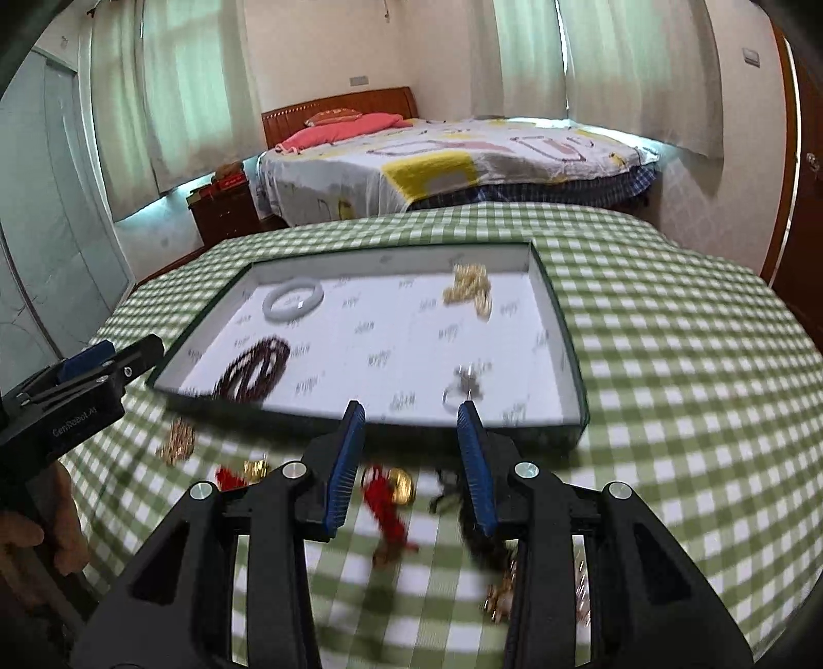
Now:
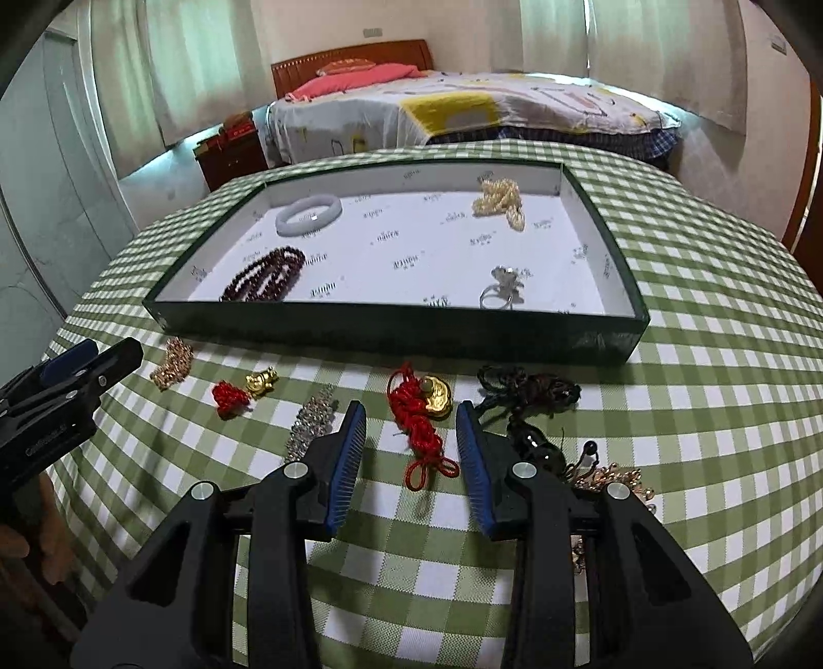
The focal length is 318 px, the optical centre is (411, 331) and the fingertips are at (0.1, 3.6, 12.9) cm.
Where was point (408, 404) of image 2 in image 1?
[378, 495]
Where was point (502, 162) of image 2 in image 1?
[472, 245]
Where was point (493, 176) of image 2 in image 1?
[464, 259]
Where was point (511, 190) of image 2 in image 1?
[480, 275]
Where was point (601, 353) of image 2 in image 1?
[547, 446]
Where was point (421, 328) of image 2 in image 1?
[390, 428]
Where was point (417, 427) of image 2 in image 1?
[384, 516]
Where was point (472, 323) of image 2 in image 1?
[433, 425]
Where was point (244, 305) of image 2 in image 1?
[238, 406]
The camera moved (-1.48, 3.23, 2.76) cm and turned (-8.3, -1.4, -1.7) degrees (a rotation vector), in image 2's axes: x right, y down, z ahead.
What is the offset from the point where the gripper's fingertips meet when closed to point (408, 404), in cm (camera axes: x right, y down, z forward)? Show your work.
In image 1: (378, 495)
Lens distortion: too large to triangulate
Estimated depth ≈ 13.5 cm
Right of the camera = (x - centre x) · depth / focal length = (408 - 411) · 13.5 / 318 = -0.1 cm
Down from the camera = (y - centre y) · depth / focal length = (404 - 331) · 13.5 / 318 = 3.1 cm
From the fingertips = (right, down, depth) - fingertips = (-0.1, 3.1, 13.5) - (0.1, 3.6, 12.9) = (-0.2, -0.5, 0.6) cm
Would the fingertips close on that exact spot? maybe
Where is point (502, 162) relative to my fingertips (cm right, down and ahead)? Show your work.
In image 1: (472, 245)
Lens distortion: too large to triangulate
Estimated depth ≈ 26.5 cm
Right of the camera ≈ 8.8 cm
Down from the camera ≈ -16.2 cm
From the fingertips = (right, down, depth) - fingertips = (8.8, -16.2, 26.5) - (0.1, 3.6, 12.9) = (8.7, -19.8, 13.6) cm
Would the fingertips close on that exact spot? no
